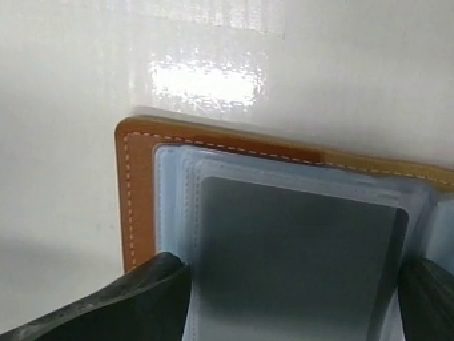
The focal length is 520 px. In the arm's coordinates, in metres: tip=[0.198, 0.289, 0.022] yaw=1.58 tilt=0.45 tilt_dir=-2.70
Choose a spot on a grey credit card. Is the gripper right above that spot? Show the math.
Grey credit card: at (280, 327)
Where the gripper would land: (294, 269)
Offset right in the image ≈ -0.003 m
Offset up in the image ≈ -0.018 m
Image right, in the arm's axes = (cos(yaw), sin(yaw)) = (cos(1.58), sin(1.58)) = (-0.009, 1.000)
Image up, in the arm's axes = (-sin(yaw), cos(yaw)) = (-1.000, -0.009)
Move = offset right · image right + offset up · image up = -0.003 · (-0.009, 1.000) + (-0.018) · (-1.000, -0.009) = (0.018, -0.003) m
Goal = tip + move = (0.198, 0.289) + (0.018, -0.003) = (0.216, 0.286) m
Length of the move = √(0.018² + (-0.003)²) = 0.018 m
Lined up (within 0.02 m)? 0.018 < 0.02, so yes
